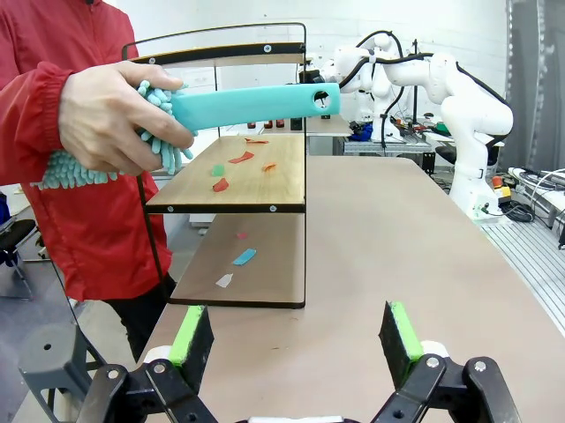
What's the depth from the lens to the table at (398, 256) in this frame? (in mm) Somewhere near 549mm.
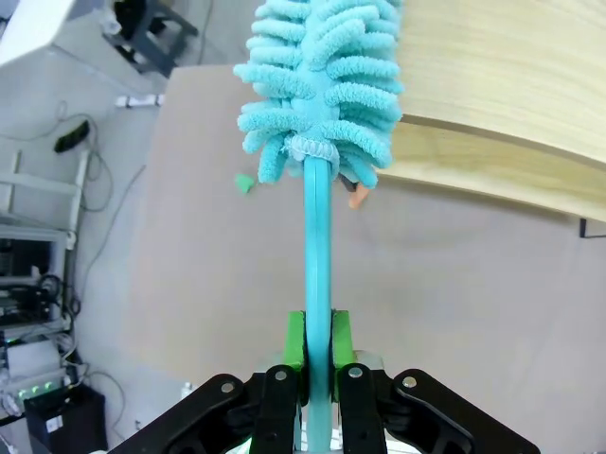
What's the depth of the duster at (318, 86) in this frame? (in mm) Somewhere near 124mm.
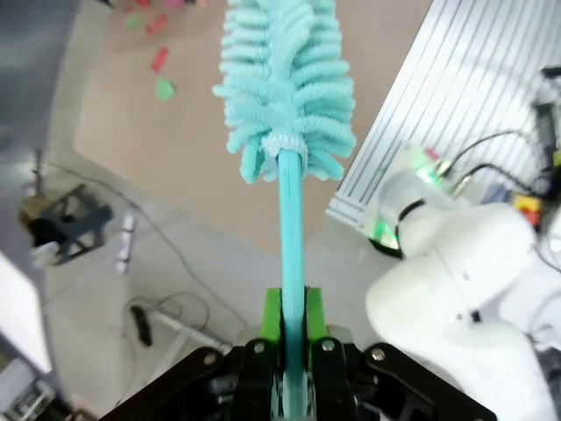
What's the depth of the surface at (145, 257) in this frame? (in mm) Somewhere near 1822mm.
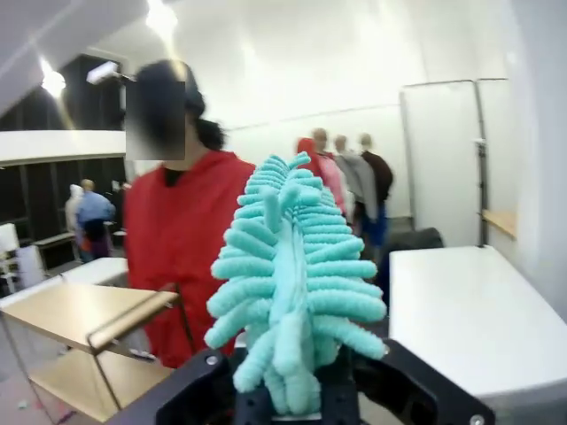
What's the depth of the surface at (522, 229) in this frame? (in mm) Somewhere near 1268mm.
